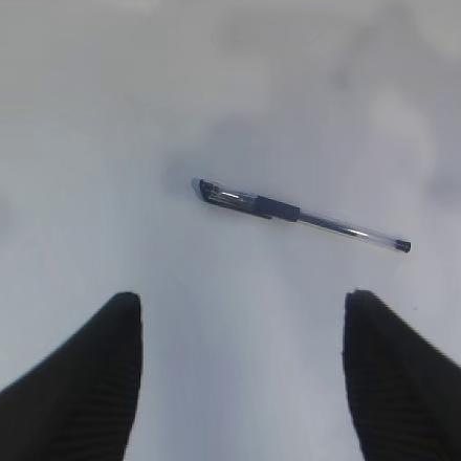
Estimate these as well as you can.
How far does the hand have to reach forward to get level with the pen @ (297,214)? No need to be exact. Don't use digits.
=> twenty-one centimetres
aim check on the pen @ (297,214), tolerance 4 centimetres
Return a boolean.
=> false
